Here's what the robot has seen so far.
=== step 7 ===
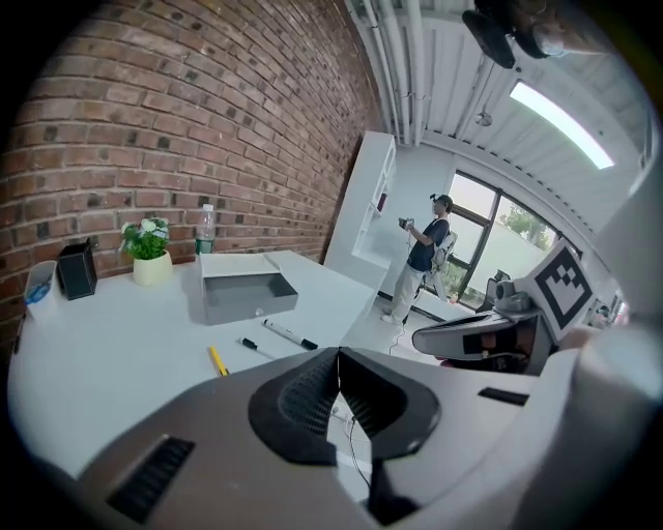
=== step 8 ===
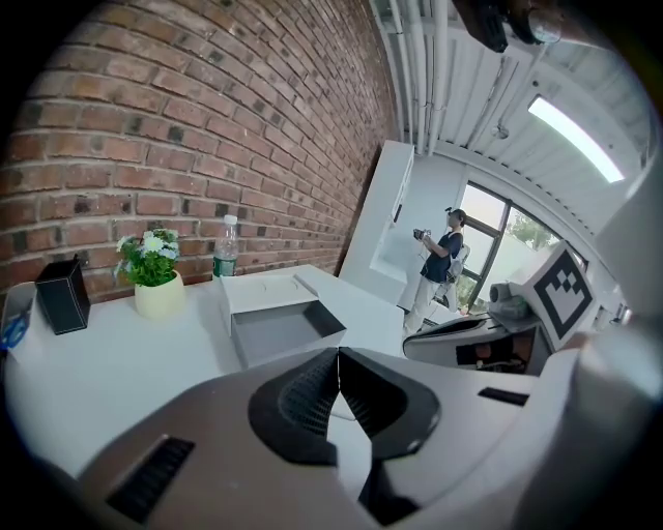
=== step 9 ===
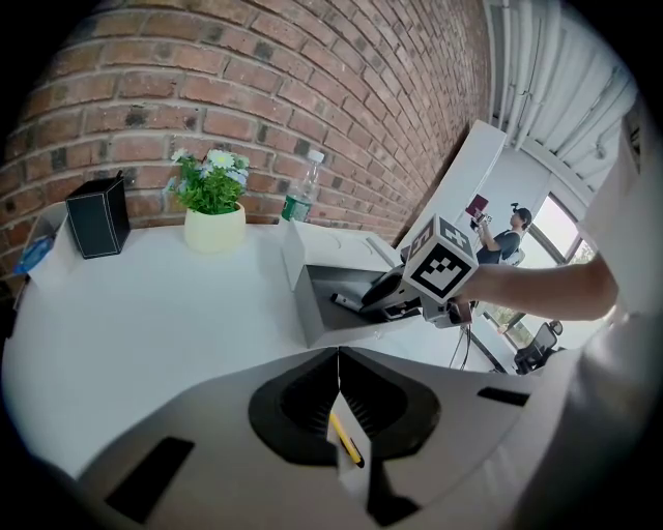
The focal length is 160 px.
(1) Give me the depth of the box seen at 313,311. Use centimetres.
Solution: Approximately 20.3cm
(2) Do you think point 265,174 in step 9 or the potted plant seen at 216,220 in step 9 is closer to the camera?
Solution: The potted plant seen at 216,220 in step 9
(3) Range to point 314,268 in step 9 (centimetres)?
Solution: Approximately 28.5cm
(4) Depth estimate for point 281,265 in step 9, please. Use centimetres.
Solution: Approximately 32.2cm
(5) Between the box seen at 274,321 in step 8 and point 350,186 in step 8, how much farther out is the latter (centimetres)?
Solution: Approximately 69.6cm
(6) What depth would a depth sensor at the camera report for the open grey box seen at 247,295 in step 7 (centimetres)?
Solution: Approximately 42.4cm
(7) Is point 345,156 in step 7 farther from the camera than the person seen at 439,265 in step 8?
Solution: No
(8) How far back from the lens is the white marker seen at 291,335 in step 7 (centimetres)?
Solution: Approximately 34.4cm
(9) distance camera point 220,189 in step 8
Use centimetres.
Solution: Approximately 35.6cm
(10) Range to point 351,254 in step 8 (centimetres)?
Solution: Approximately 137.5cm
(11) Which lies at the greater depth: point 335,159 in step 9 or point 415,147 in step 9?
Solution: Point 415,147 in step 9
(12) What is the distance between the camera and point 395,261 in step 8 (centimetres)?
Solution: Approximately 233.0cm
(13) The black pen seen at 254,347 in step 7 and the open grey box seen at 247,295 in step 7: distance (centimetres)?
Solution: Approximately 18.8cm
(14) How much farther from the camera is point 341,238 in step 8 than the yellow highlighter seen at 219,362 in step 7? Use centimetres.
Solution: 107.2cm
